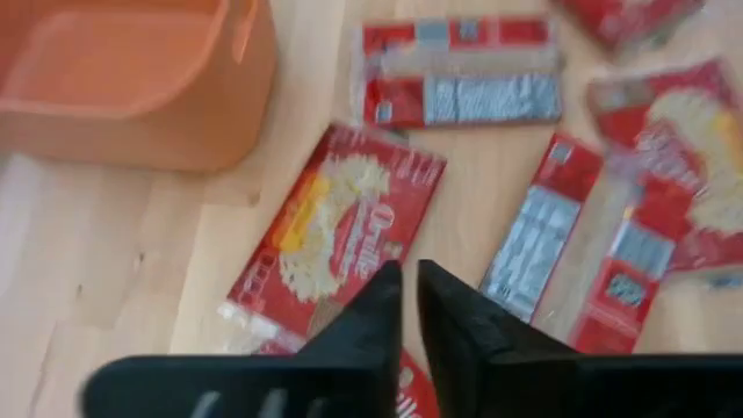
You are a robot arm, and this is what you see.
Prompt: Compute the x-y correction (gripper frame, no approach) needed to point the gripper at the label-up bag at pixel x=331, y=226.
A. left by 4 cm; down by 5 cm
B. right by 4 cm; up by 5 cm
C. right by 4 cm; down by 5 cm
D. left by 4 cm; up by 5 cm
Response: A.

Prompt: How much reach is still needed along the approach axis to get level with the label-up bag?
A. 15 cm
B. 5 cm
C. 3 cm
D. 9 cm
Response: A.

